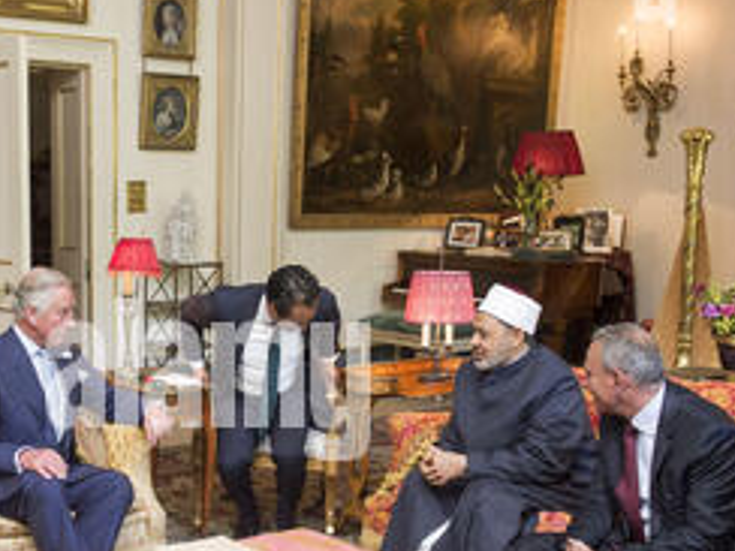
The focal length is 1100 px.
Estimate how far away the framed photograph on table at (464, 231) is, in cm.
928.9
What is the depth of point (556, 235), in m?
8.87
